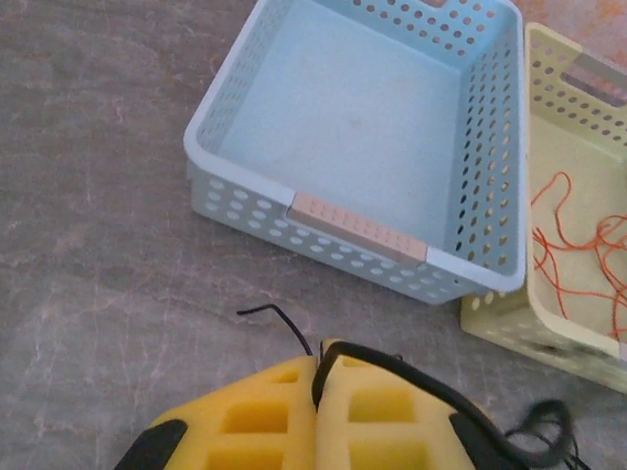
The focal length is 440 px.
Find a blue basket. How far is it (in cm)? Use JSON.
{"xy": [354, 138], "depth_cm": 36.9}
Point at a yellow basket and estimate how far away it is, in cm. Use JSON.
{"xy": [599, 121], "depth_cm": 45.5}
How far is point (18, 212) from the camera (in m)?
0.259
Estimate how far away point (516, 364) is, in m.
0.323
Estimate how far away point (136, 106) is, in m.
0.318
